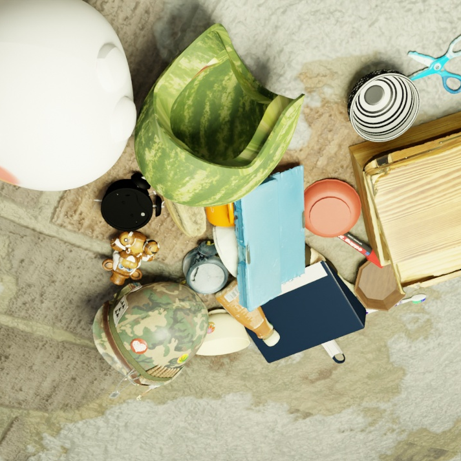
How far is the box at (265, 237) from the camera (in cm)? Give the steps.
Edge pixels: (301, 166), (248, 310)
Real span ~ 27.5 cm
Span in the image = sqrt((301 - 248)**2 + (310 - 166)**2) = 153 px
Focal length ~ 590 px
Depth = focal length * real span / span in the image = 590 * 27.5 / 153 = 106.0 cm
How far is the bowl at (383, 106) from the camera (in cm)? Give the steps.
Edge pixels: (383, 69), (383, 141)
Real span ~ 12.3 cm
Span in the image = 141 - 69 = 72 px
Depth = focal length * real span / span in the image = 590 * 12.3 / 72 = 100.8 cm
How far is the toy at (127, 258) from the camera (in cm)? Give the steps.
Edge pixels: (143, 233), (112, 282)
Real span ~ 10.7 cm
Span in the image = sqrt((143 - 112)**2 + (282 - 233)**2) = 58 px
Depth = focal length * real span / span in the image = 590 * 10.7 / 58 = 108.8 cm
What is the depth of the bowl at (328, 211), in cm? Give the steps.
Edge pixels: (332, 178), (332, 237)
Real span ~ 11.2 cm
Span in the image = 237 - 178 = 59 px
Depth = focal length * real span / span in the image = 590 * 11.2 / 59 = 112.0 cm
